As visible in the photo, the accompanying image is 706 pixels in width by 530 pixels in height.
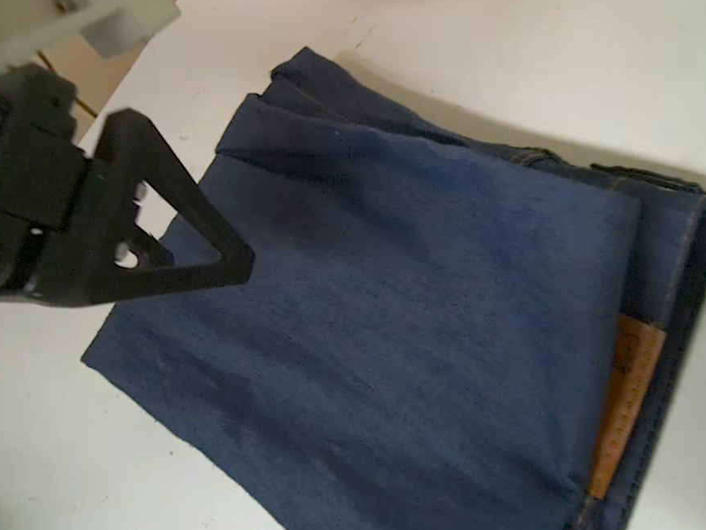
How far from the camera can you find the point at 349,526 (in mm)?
249

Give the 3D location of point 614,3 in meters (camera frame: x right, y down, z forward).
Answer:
(0.154, -0.147, 0.293)

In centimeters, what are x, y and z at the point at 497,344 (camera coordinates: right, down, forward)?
(6.5, 3.3, 23.6)

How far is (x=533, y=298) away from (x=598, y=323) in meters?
0.033

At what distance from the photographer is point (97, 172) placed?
0.228 meters

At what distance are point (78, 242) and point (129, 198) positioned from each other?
2.2 cm

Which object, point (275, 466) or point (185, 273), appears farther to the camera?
point (275, 466)

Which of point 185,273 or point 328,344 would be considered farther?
point 328,344

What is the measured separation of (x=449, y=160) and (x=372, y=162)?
0.062 meters

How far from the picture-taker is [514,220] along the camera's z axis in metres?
0.218

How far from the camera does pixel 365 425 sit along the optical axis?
0.878 ft

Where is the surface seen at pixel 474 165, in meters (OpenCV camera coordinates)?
(0.053, -0.040, 0.231)

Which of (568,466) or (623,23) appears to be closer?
(568,466)

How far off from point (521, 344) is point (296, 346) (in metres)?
0.128

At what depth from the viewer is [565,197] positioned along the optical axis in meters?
0.198

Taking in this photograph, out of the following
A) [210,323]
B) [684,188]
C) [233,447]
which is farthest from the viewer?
[210,323]

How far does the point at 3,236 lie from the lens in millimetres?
214

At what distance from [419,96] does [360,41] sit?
0.301 ft

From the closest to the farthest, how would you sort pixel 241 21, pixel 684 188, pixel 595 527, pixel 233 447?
pixel 595 527
pixel 684 188
pixel 233 447
pixel 241 21

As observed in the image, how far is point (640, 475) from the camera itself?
0.195m

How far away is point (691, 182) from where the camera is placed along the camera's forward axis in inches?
8.74

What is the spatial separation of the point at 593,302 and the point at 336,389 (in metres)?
0.140

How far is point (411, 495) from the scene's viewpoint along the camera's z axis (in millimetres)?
241
